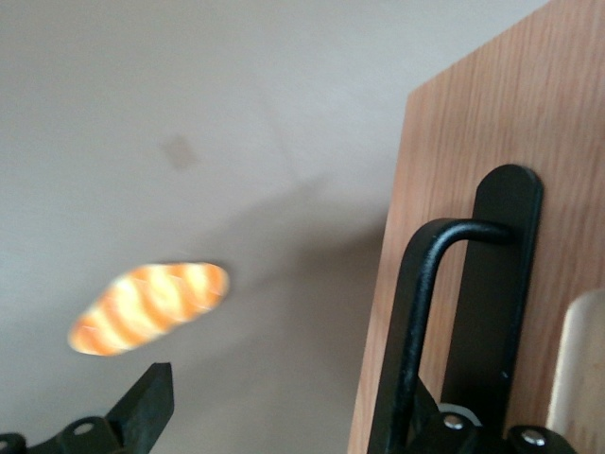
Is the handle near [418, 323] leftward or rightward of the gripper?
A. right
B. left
A
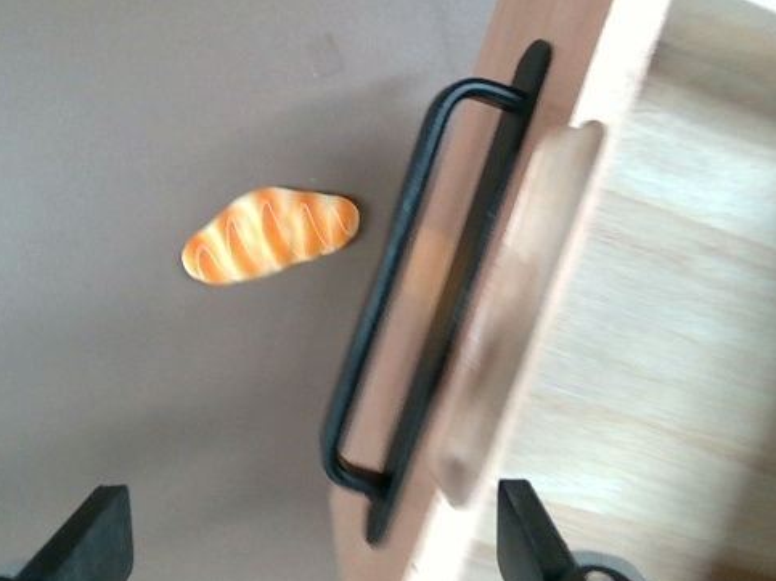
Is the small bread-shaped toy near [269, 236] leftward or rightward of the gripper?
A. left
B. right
A
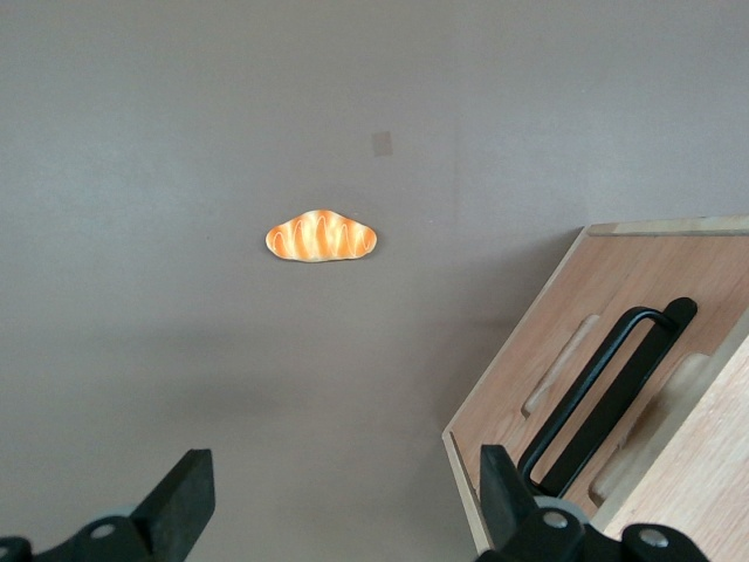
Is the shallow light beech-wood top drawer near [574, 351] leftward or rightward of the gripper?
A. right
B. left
A
